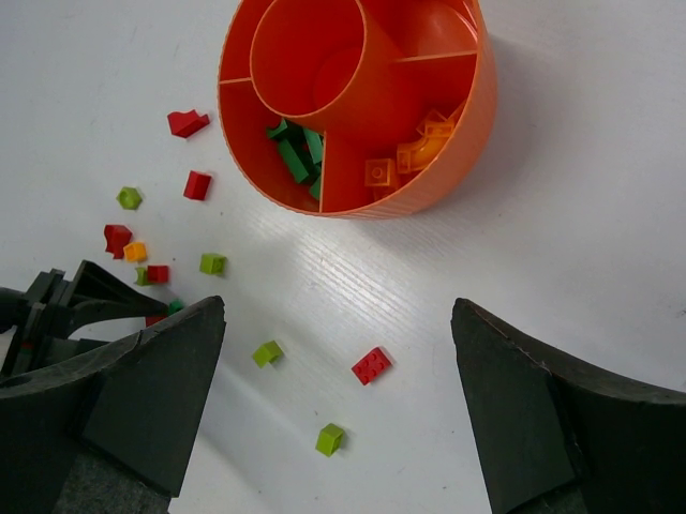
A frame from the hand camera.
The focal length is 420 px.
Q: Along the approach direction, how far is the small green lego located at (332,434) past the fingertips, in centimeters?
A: 1.5
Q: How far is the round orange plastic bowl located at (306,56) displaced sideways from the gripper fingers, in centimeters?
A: left: 2.1
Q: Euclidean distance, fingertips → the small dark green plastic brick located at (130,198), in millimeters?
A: 337
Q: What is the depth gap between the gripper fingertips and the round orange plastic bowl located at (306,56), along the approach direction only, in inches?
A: 6.0
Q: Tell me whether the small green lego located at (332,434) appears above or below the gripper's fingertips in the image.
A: below
